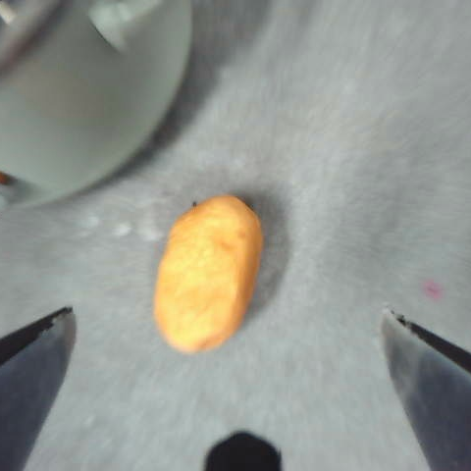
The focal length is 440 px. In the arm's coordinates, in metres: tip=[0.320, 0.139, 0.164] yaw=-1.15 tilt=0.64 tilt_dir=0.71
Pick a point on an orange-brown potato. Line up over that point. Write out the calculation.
Orange-brown potato: at (211, 260)
Where the gripper would land: (283, 331)
Offset right in the picture ≈ -0.033 m
Offset up in the picture ≈ 0.036 m
Picture right, in the arm's axes = (cos(yaw), sin(yaw)) = (cos(-1.15), sin(-1.15)) = (0.408, -0.913)
Picture up, in the arm's axes = (-sin(yaw), cos(yaw)) = (0.913, 0.408)
Move = offset right × picture right + offset up × picture up = -0.033 × (0.408, -0.913) + 0.036 × (0.913, 0.408) = (0.019, 0.045) m
New position = tip + move = (0.320, 0.139) + (0.019, 0.045) = (0.339, 0.184) m
Distance to move = √(0.019² + 0.045²) = 0.049 m
Lined up already (within 0.02 m)? 0.049 ≥ 0.02, so no
